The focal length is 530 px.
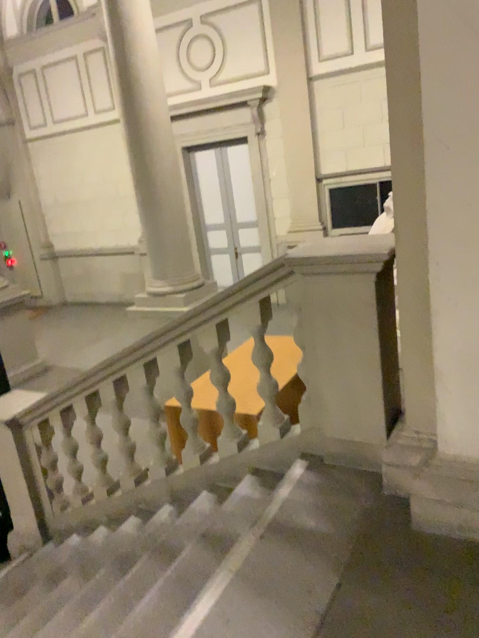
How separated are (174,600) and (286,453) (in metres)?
0.91

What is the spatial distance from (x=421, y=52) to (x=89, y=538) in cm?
319

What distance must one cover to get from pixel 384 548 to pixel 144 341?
164cm

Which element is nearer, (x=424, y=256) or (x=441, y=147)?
(x=441, y=147)

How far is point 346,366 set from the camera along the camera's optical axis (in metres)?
2.34

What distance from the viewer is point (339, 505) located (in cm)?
223

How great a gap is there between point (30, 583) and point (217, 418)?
1.50m

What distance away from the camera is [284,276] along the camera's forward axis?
241cm

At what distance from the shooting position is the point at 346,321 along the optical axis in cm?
228

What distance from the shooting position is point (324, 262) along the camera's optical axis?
224cm

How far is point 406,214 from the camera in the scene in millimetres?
1939

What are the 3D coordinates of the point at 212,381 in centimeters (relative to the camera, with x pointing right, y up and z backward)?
(-14, -37, -285)

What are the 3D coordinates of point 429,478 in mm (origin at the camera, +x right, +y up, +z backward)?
(721, -630, -2014)

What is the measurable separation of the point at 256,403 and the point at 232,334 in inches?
51.4

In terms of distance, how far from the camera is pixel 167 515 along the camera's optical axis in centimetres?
307

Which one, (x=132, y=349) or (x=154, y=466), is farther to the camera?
(x=154, y=466)

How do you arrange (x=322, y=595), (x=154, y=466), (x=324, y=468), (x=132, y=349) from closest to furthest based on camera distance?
(x=322, y=595) < (x=324, y=468) < (x=132, y=349) < (x=154, y=466)

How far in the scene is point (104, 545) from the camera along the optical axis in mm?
3115

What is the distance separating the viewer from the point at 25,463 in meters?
3.87

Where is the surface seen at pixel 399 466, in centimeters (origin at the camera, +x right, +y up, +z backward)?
(66, -63, -219)

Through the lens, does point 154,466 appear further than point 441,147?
Yes

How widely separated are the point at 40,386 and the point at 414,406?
126 inches

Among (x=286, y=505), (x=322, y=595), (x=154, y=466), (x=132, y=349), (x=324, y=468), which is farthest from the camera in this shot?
(x=154, y=466)
